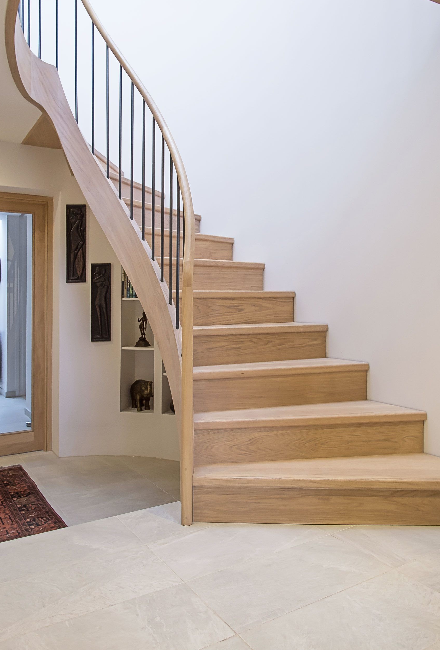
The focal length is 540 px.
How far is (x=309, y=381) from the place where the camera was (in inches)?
113

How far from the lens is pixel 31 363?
14.1ft

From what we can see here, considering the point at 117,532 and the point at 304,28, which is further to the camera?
the point at 304,28

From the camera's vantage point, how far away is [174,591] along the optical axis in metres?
1.85

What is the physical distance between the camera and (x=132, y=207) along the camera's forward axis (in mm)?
2878

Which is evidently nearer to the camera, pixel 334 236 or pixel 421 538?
pixel 421 538

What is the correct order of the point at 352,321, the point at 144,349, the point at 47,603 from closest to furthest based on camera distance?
1. the point at 47,603
2. the point at 352,321
3. the point at 144,349

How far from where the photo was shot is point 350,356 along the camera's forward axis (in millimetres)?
3125

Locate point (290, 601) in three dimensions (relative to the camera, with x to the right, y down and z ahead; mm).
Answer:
(224, 869, 1764)

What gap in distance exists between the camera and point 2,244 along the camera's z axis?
4.15m

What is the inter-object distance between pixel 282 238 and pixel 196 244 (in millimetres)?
640

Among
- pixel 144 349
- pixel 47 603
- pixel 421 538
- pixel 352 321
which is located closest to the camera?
pixel 47 603

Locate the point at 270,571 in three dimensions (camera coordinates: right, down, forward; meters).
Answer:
(0.18, 0.85, 1.94)

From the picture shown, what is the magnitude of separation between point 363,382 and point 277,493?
0.97m

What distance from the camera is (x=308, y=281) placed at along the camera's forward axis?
348 centimetres

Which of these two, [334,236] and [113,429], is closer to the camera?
[334,236]

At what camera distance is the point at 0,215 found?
412 cm

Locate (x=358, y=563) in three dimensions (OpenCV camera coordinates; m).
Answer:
(0.50, 0.85, 1.97)

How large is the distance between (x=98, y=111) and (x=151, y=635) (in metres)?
4.18

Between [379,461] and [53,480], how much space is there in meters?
2.14

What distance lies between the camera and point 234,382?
2.71m

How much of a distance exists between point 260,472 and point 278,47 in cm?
293

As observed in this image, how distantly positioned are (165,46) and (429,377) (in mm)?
3604
